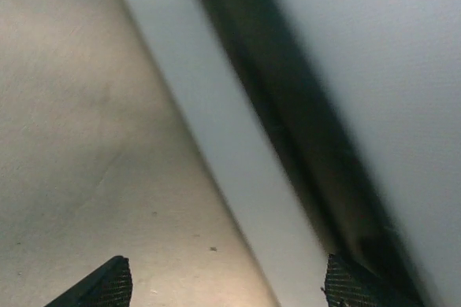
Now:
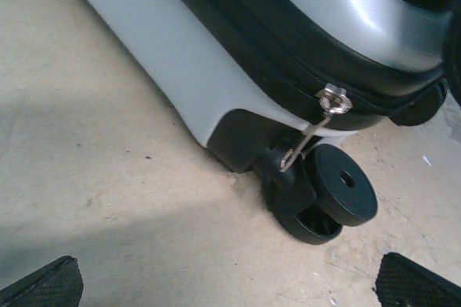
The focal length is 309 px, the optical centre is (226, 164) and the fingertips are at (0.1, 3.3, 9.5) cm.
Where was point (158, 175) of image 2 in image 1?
[215, 272]
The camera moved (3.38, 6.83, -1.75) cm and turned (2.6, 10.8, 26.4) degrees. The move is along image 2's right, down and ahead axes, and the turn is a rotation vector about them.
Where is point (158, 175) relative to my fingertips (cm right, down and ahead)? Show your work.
Same point in image 1: (215, 272)
Lens distortion: small
Without the rotation = (215, 272) rotated by (-2.6, -10.8, -26.4) degrees = (211, 295)
Disparity in y = 295 − 175 = 120 px
Pixels from centre = 295 − 164 = 131 px
Depth = (focal length × move down − pixels from centre × move ahead) / disparity = (309 × 6.83 − 131 × (-1.75)) / 120 = (2110.47 − (-229.25)) / 120 = 2339.72 / 120 = 19.5 cm
Right of the camera = (x − centre x) × depth / focal length = (158 − 226) × 19.5 / 309 = -4.3 cm
Down from the camera = (y − centre y) × depth / focal length = (175 − 164) × 19.5 / 309 = 0.7 cm
Offset = (right, down, depth) − fingertips = (-4.3, 0.7, 19.5) − (0.1, 3.3, 9.5) = (-4.4, -2.6, 10.0) cm
Is that point where the fingertips would close? no
